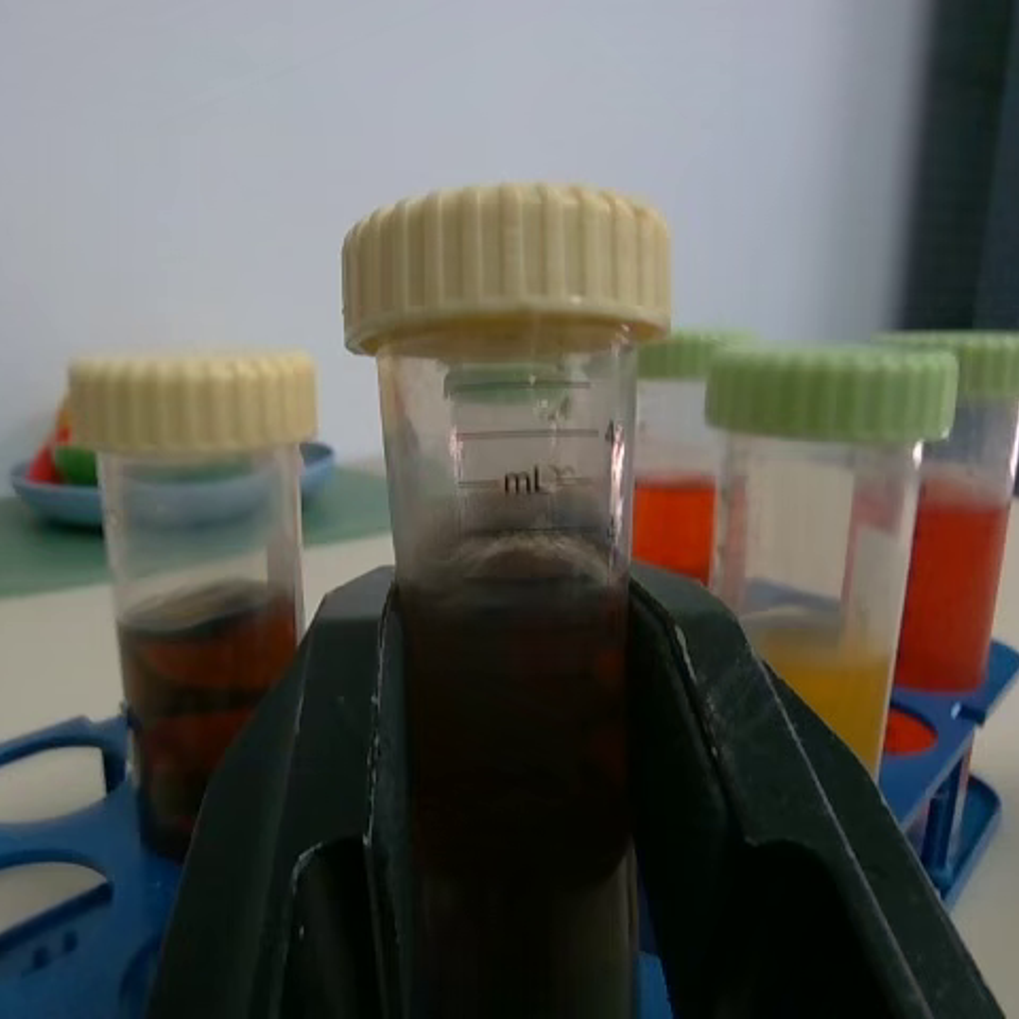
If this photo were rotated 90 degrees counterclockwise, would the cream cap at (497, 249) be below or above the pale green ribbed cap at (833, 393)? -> below
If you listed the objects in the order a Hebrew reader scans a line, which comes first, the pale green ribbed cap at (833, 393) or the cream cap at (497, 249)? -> the pale green ribbed cap
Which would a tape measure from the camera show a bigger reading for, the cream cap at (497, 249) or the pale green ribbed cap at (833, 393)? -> the pale green ribbed cap
